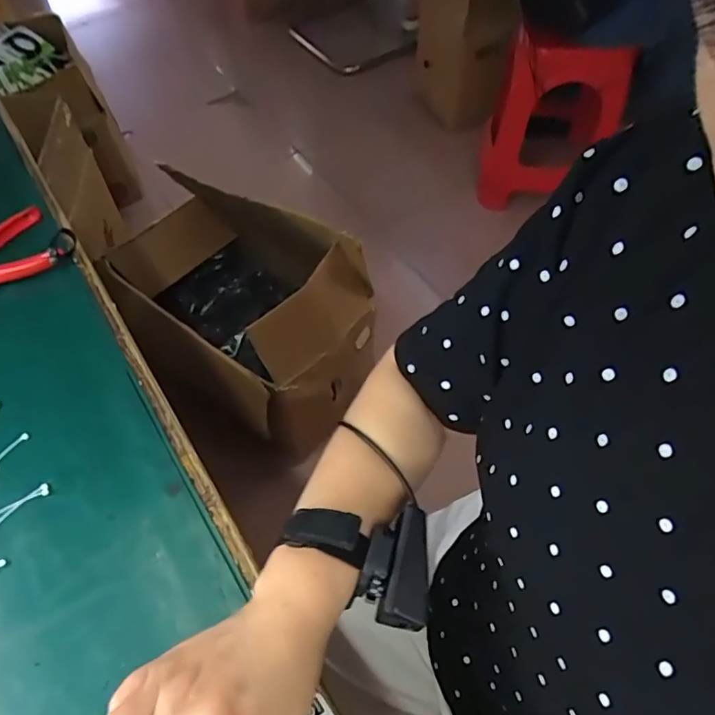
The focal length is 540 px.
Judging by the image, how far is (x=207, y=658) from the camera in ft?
0.86

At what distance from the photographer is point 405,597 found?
303mm

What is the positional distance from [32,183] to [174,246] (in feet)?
2.51

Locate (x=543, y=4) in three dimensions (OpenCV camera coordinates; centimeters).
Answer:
(43.5, -82.5, 141.7)

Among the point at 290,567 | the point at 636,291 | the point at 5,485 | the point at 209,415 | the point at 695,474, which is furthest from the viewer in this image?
the point at 209,415

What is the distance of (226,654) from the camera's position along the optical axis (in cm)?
26.6

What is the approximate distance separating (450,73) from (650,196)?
1.82 m

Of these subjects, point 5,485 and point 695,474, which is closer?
point 695,474

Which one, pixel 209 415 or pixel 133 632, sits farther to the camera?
pixel 209 415

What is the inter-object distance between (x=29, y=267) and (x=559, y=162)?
170.9 centimetres

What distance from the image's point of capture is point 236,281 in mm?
1412

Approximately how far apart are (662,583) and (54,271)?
0.58 m

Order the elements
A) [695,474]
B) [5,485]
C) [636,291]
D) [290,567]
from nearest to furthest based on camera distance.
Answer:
[695,474], [636,291], [290,567], [5,485]

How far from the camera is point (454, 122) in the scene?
1969mm

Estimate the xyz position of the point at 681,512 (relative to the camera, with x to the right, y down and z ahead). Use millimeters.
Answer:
(131, 64, 222)

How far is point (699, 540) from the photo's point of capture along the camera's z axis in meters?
0.21

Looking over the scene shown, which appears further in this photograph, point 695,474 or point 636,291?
point 636,291

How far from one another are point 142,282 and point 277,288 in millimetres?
339

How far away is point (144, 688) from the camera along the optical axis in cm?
25.1

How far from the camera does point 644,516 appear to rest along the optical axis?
235 millimetres

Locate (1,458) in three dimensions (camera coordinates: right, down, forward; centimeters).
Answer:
(-29.7, 8.4, 42.4)

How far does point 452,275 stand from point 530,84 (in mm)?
653

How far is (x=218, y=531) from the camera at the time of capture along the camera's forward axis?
1.258ft
